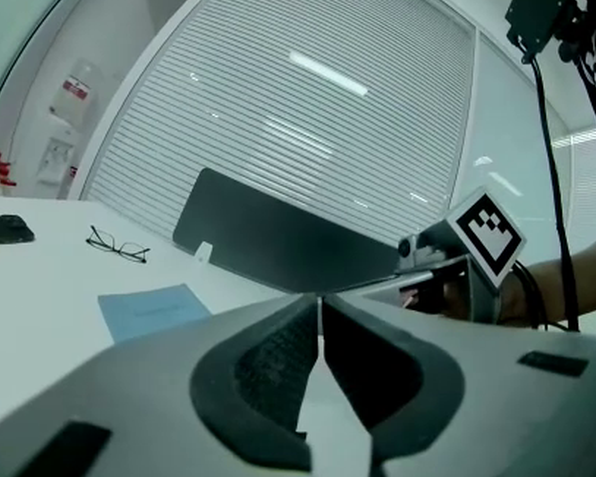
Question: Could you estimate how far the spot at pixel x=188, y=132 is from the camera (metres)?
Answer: Roughly 0.602 m.

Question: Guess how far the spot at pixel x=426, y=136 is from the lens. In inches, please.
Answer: Roughly 27.3 in.

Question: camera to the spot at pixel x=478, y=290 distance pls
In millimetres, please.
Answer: Roughly 123 mm.

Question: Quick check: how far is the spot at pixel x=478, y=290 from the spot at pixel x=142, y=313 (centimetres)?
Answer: Roughly 38.2 cm.

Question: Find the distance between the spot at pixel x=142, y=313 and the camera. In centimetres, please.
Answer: Roughly 28.9 cm.

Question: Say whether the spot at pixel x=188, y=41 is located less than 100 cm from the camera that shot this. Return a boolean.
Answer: True

